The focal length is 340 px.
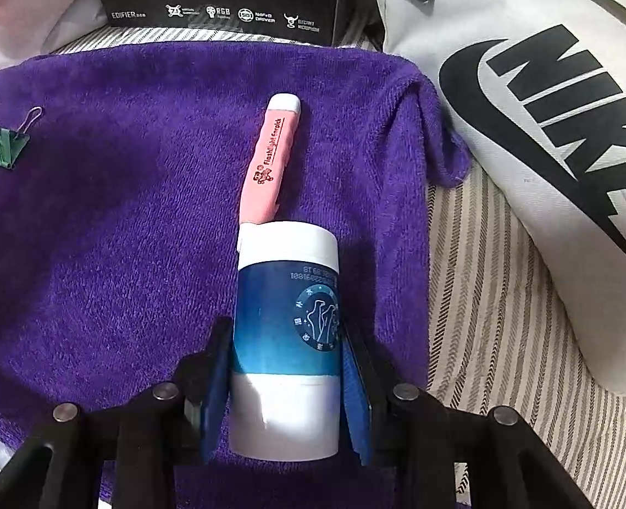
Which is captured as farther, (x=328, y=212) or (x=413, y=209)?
(x=328, y=212)

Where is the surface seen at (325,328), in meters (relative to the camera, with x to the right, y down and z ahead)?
(0.004, 0.023, 0.102)

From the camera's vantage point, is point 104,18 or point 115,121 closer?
point 115,121

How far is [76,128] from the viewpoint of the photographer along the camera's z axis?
16.4 centimetres

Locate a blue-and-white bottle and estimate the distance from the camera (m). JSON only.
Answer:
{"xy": [287, 340], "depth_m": 0.096}

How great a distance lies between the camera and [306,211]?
149 millimetres

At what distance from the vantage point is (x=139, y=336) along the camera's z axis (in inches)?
4.87

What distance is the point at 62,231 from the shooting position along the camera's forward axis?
0.454ft

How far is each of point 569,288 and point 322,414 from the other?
13.1 cm

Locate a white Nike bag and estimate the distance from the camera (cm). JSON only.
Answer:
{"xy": [553, 114], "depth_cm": 10.3}

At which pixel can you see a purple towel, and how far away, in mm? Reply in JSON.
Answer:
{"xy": [114, 252], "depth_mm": 136}

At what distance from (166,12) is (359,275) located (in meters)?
0.25

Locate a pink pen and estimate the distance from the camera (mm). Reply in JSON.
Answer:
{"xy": [270, 159], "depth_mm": 145}

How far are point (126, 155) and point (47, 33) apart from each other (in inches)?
7.92

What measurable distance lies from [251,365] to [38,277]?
0.411 ft

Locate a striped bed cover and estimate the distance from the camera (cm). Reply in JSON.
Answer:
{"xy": [498, 280], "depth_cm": 15.0}

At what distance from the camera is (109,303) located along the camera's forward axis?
0.13 metres

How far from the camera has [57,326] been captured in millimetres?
120

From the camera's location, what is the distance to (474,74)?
128mm

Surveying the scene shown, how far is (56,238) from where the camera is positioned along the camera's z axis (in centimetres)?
13.7

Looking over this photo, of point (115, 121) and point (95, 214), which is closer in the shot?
point (95, 214)

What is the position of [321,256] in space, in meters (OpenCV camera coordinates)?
(0.003, 0.001, 0.109)
